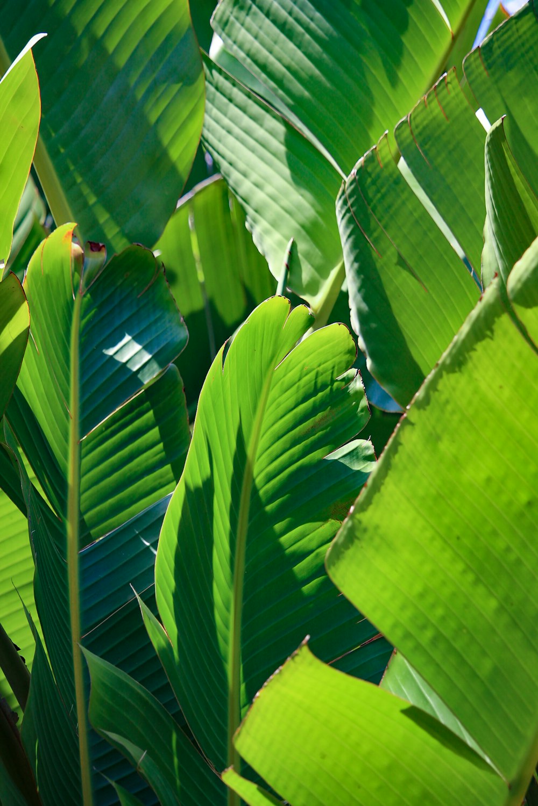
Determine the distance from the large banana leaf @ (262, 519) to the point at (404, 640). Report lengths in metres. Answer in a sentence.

I get 0.44 metres.

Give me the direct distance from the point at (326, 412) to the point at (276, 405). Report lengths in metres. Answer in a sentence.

I'd say 0.08 metres.

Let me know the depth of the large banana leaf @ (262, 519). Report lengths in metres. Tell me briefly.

Depth: 1.42 metres.

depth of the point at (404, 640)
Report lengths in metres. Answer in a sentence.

The point at (404, 640) sits about 1.03 metres away.

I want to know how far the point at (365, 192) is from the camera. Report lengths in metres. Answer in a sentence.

It's roughly 1.52 metres from the lens.

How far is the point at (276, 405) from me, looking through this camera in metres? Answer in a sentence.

It's roughly 1.37 metres from the lens.

